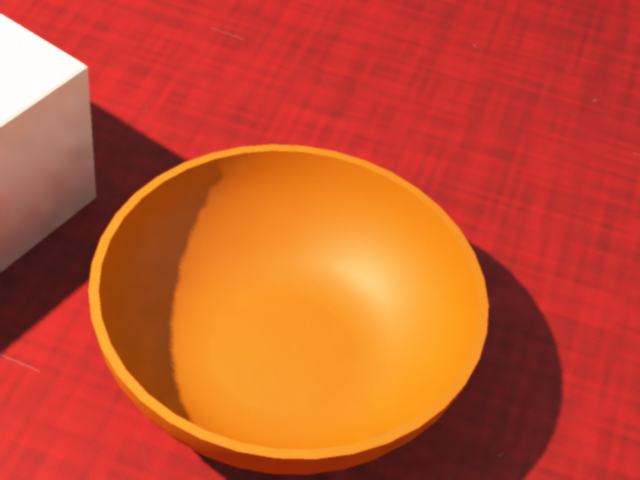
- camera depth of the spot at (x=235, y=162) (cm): 40.2
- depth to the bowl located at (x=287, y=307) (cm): 40.4
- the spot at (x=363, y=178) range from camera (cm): 40.5
